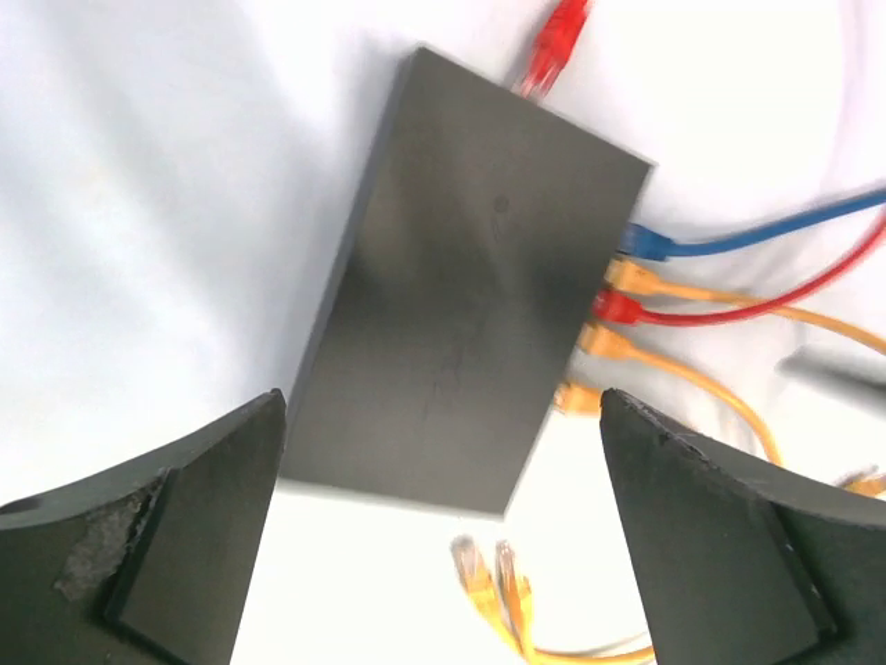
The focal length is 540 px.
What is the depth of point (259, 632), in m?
0.239
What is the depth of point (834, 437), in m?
0.326
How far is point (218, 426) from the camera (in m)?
0.115
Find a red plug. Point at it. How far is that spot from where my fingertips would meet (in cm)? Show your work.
Where the fingertips would meet: at (441, 401), depth ≈ 14.9 cm
Red plug: at (555, 42), depth ≈ 18.8 cm
Forward = object depth − fingertip depth = 18.8 − 14.9 = 3.9 cm
Right of the fingertips ≈ 4.0 cm
Down from the fingertips ≈ -12.1 cm
Total distance = √(forward² + right² + down²) = √(3.9² + 4.0² + (-12.1)²) = 13.3 cm
